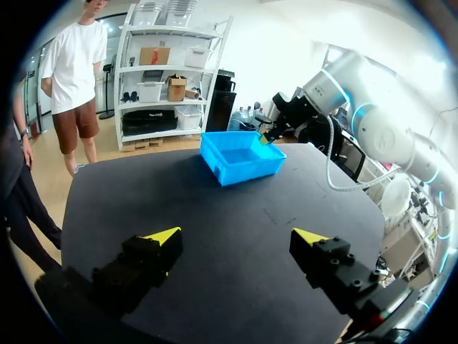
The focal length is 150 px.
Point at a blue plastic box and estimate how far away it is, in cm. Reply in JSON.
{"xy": [236, 157], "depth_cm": 50.3}
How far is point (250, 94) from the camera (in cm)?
226.9
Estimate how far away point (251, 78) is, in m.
2.102
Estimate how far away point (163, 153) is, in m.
0.433
